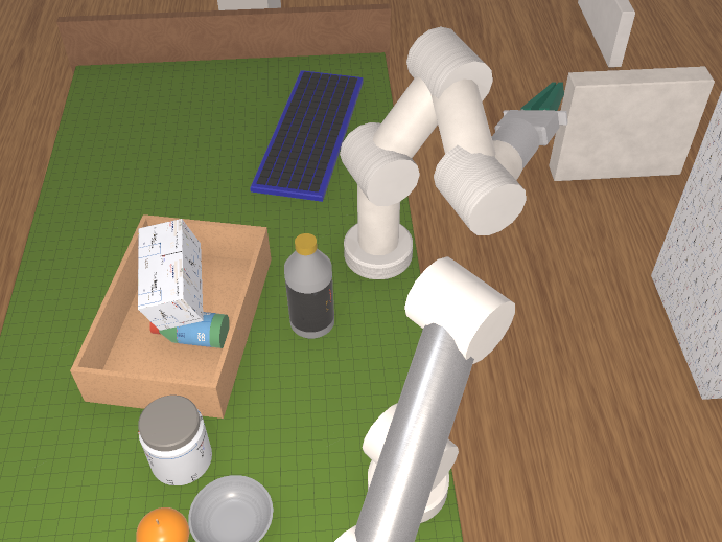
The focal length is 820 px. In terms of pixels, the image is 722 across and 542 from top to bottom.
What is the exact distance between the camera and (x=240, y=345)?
47.01 inches

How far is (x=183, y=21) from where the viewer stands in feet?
5.39

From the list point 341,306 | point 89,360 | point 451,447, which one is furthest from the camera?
point 341,306

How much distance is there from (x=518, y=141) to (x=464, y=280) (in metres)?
0.33

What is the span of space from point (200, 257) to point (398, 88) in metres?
1.80

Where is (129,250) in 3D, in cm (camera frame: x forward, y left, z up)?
(125.0, 35.2, 3.1)

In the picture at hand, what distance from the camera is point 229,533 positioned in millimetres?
1026

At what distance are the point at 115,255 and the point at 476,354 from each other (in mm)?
729

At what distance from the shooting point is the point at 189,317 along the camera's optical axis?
3.813 feet

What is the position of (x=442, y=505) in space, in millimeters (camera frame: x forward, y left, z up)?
(1042, -104, -298)

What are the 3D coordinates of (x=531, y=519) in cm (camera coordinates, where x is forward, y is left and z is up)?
(181.0, -37.7, -54.9)

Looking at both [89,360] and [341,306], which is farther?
[341,306]

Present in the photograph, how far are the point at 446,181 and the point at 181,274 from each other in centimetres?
38.6

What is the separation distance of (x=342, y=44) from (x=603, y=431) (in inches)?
42.76

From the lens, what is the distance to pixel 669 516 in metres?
1.81

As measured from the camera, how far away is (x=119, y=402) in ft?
3.77

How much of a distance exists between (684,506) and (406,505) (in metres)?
1.26

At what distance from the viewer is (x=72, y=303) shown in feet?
4.19

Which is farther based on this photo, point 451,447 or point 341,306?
point 341,306

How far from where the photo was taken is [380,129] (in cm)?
115.8

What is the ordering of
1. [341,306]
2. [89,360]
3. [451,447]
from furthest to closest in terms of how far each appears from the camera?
[341,306]
[89,360]
[451,447]

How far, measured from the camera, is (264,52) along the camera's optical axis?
171.0cm
